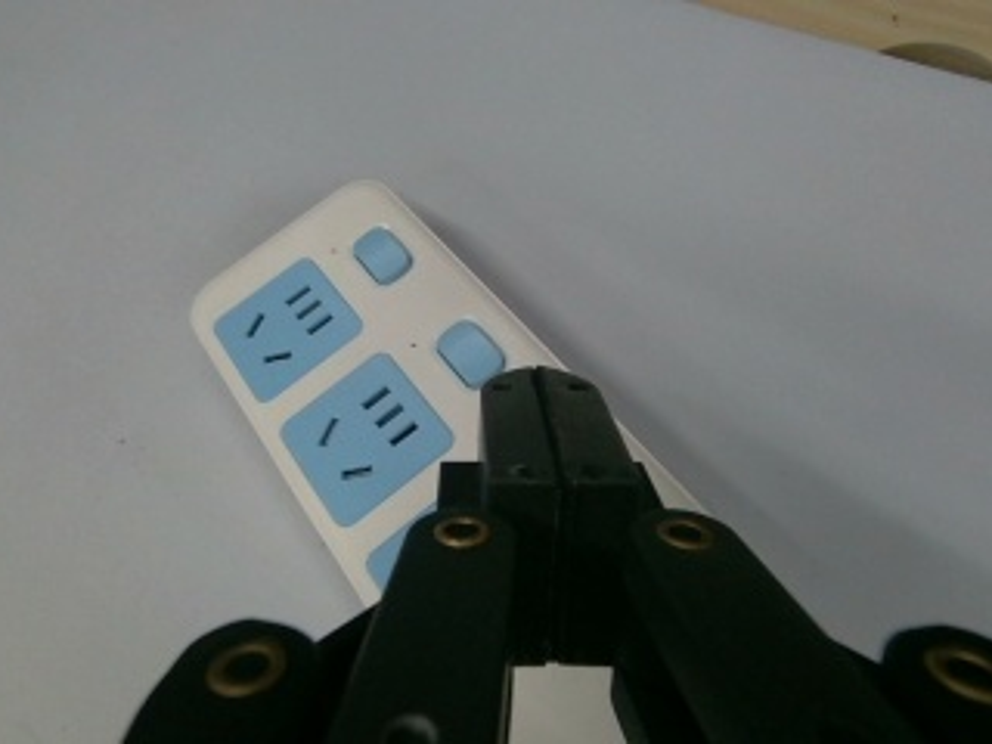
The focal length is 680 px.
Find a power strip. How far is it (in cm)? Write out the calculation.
Position in the image: (336, 398)
Endpoints: (277, 456), (469, 271)
Size in the image = √((469 − 277)² + (456 − 271)²) = 267 px
Real size ≈ 6.9 cm
Distance from the camera = focal length × real size ÷ size in the image = 680 × 6.9 ÷ 267 = 17.6 cm
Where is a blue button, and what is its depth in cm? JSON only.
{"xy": [472, 351], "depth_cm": 16.8}
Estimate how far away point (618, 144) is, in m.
0.224
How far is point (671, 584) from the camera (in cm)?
6.4
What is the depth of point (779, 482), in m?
0.167
